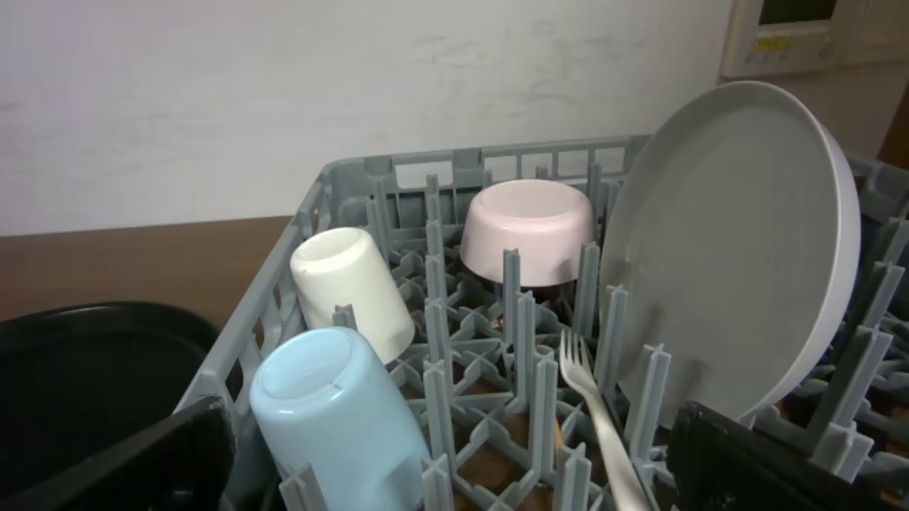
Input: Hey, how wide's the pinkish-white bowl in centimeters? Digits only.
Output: 9.7
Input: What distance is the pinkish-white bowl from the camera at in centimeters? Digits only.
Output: 35.4
